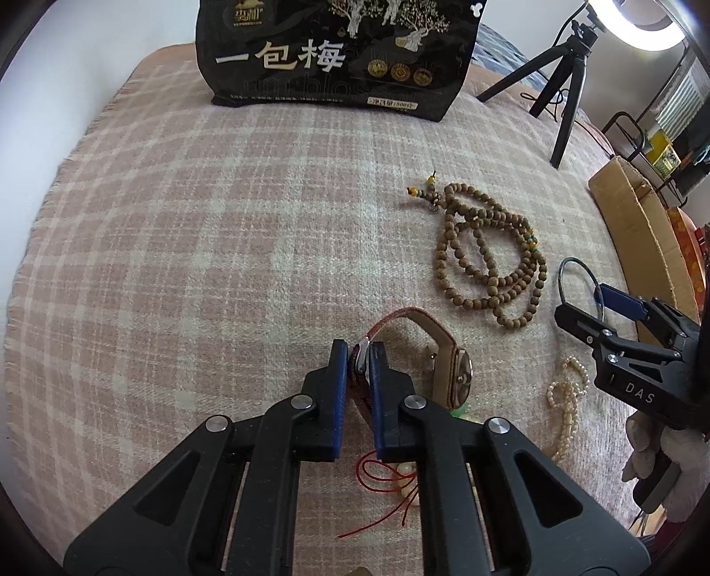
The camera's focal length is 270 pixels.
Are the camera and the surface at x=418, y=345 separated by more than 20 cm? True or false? False.
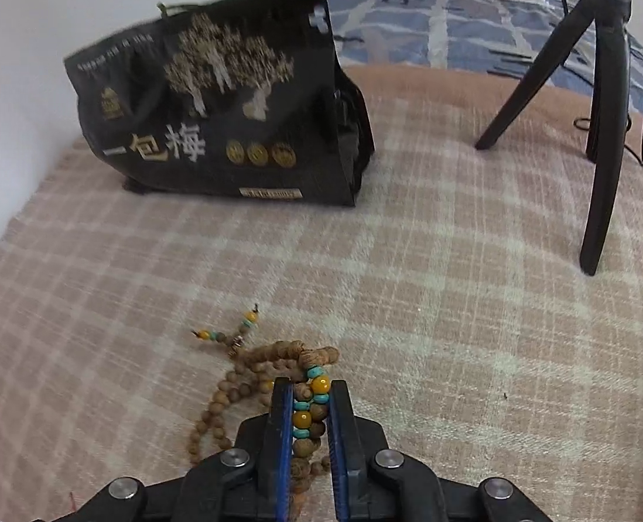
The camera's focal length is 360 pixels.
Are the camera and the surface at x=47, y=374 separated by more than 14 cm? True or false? True.
